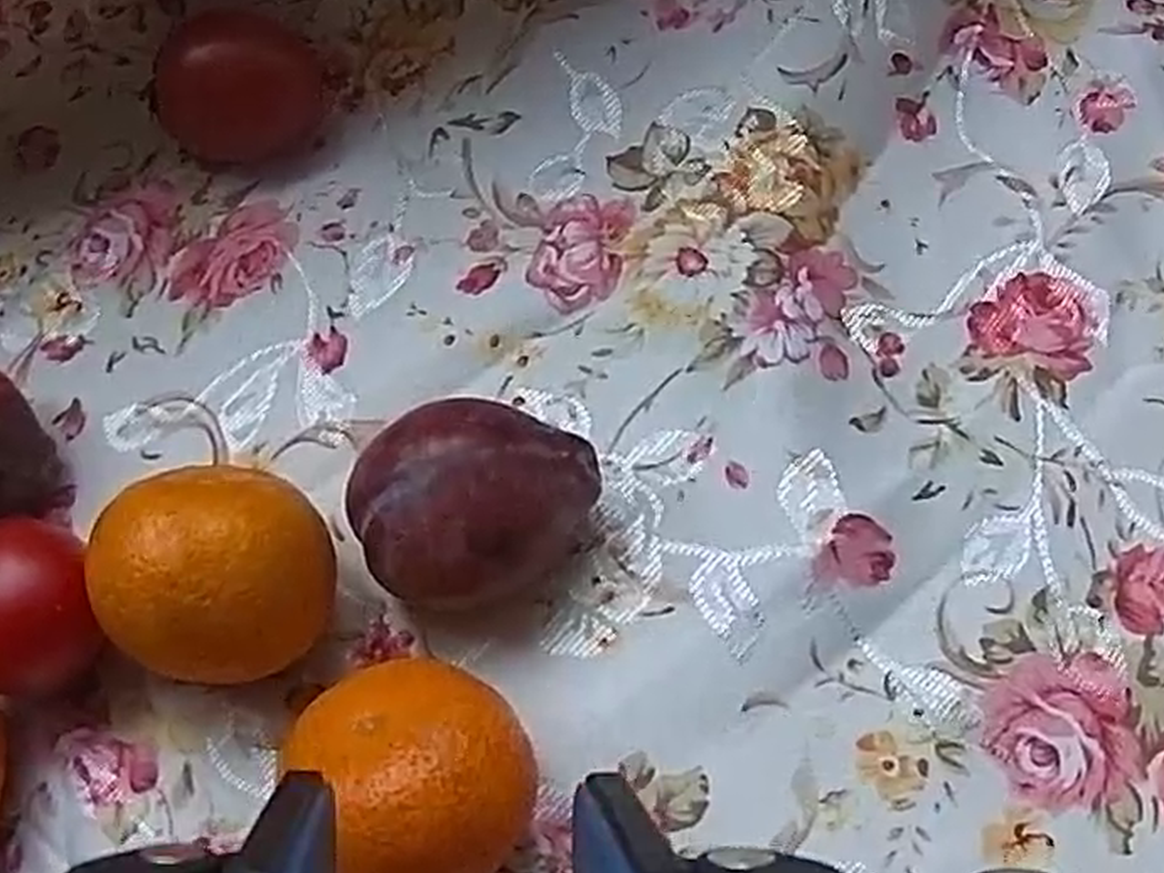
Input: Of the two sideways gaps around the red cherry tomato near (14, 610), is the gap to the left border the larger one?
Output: no
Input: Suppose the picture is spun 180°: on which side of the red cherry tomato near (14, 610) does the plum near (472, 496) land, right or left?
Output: left
